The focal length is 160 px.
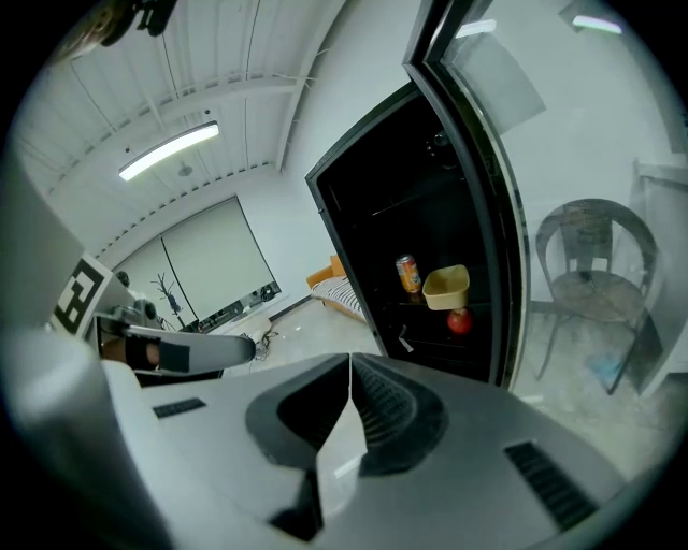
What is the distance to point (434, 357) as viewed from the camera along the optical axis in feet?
1.932

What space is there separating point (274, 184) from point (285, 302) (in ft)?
7.545

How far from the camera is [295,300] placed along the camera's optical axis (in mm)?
2892

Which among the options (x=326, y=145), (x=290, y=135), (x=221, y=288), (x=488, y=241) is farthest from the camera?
(x=221, y=288)

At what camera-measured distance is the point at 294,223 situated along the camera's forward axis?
2.946 m

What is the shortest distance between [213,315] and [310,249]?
223.7 centimetres

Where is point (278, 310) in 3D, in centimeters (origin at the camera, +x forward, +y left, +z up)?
(273.2, 123.4, -71.3)

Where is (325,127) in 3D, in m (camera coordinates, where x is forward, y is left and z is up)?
(1.416, 0.245, 1.595)

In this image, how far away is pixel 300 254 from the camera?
300.3cm

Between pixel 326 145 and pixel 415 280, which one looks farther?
pixel 326 145

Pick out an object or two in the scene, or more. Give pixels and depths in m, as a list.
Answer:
- red apple (458,321): 0.391 m
- yellow container (447,285): 0.417 m
- orange can (409,274): 0.474 m

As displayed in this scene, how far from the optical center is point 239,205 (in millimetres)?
2576

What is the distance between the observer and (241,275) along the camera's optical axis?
2.622 m

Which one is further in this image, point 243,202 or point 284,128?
point 243,202

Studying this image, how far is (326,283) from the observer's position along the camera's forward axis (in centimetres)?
214.1

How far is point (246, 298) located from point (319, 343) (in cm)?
197.4

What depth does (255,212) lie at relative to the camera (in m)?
2.662

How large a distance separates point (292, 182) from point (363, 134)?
9.756ft
